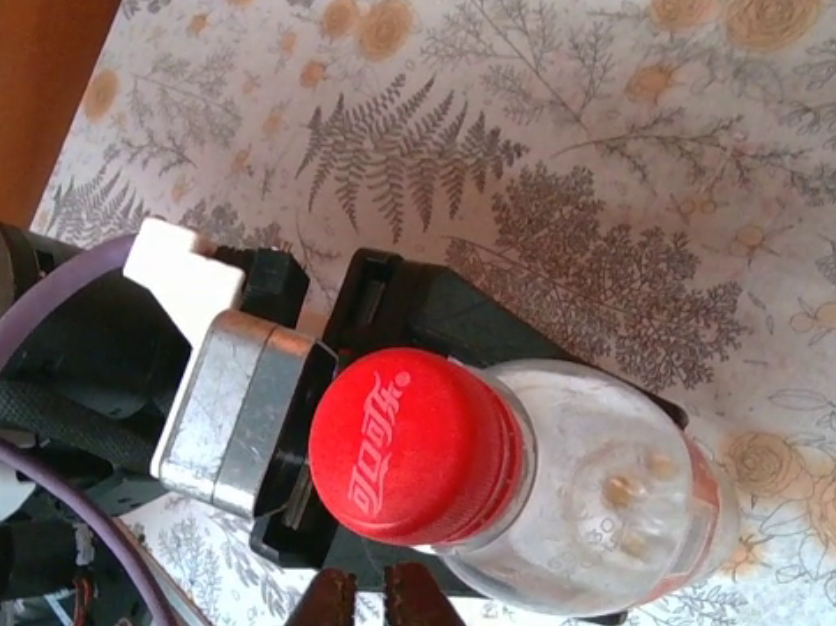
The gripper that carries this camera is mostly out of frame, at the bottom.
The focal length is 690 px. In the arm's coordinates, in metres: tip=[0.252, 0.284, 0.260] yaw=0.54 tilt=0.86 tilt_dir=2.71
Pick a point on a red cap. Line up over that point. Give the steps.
Red cap: at (406, 459)
Where the gripper would land: (533, 565)
Offset right in the image: about 0.005 m, after correcting for the viewing angle (in raw pixels, the point is left of the landing spot)
Offset up in the image: about 0.019 m
Image right, in the arm's axes = (cos(yaw), sin(yaw)) = (cos(0.54), sin(0.54)) = (0.858, 0.514)
Image up, in the arm's axes = (-sin(yaw), cos(yaw)) = (-0.514, 0.858)
Move = offset right * image right + offset up * image up = 0.005 * (0.858, 0.514) + 0.019 * (-0.514, 0.858) = (-0.005, 0.019) m
Goal = tip + move = (0.252, 0.284) + (-0.005, 0.019) = (0.247, 0.303) m
Length of the move = sqrt((-0.005)^2 + 0.019^2) = 0.01965 m
Already lined up (within 0.02 m)? 0.01965 < 0.02, so yes
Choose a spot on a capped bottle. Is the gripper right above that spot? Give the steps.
Capped bottle: at (600, 485)
Where the gripper would land: (533, 565)
Offset right in the image: about 0.015 m
Offset up in the image: about 0.017 m
Image right, in the arm's axes = (cos(yaw), sin(yaw)) = (cos(0.54), sin(0.54)) = (0.858, 0.514)
Image up, in the arm's axes = (-sin(yaw), cos(yaw)) = (-0.514, 0.858)
Move = offset right * image right + offset up * image up = 0.015 * (0.858, 0.514) + 0.017 * (-0.514, 0.858) = (0.004, 0.022) m
Goal = tip + move = (0.252, 0.284) + (0.004, 0.022) = (0.256, 0.306) m
Length of the move = sqrt(0.004^2 + 0.022^2) = 0.022 m
Lined up (within 0.02 m)? 0.022 >= 0.02, so no
